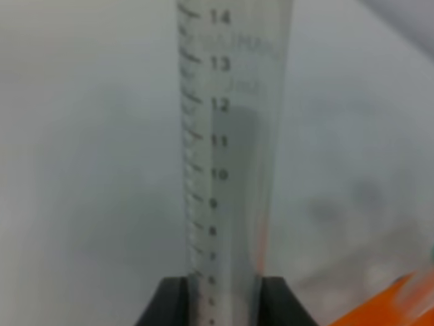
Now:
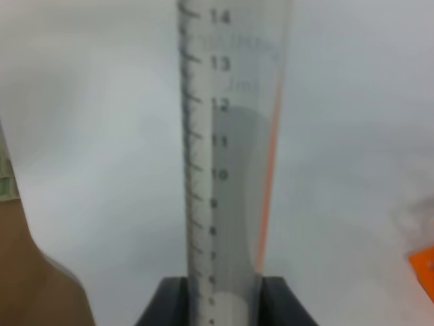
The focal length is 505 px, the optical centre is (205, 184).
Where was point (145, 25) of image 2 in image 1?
out of view
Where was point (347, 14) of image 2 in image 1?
[130, 52]
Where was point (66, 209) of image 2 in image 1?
out of view
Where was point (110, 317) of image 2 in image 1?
out of view
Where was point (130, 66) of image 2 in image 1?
out of view
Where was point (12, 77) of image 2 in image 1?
out of view
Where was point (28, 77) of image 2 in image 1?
out of view
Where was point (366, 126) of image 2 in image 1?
[143, 214]
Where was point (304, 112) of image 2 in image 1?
[61, 201]
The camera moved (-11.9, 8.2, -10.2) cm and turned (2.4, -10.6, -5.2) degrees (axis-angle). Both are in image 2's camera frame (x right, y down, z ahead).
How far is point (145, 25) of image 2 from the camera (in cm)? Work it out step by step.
Match in image 1: out of view, so can't triangulate
Depth by eye ≈ 50.4 cm
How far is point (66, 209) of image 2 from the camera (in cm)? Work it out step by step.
Match in image 1: out of view, so can't triangulate
Depth by eye ≈ 38.2 cm
